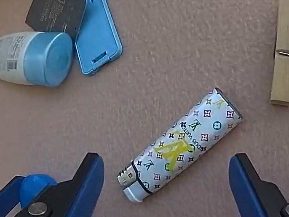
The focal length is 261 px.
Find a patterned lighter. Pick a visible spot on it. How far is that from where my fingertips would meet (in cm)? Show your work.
Where the fingertips would meet: at (167, 162), depth ≈ 12.9 cm
Patterned lighter: at (181, 146), depth ≈ 13.4 cm
Ahead = object depth − fingertip depth = 13.4 − 12.9 = 0.5 cm
Right of the fingertips ≈ 0.7 cm
Down from the fingertips ≈ -0.8 cm
Distance = √(ahead² + right² + down²) = √(0.5² + 0.7² + (-0.8)²) = 1.2 cm
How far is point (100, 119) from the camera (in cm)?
17.3
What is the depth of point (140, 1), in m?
0.176
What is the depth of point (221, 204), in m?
0.130
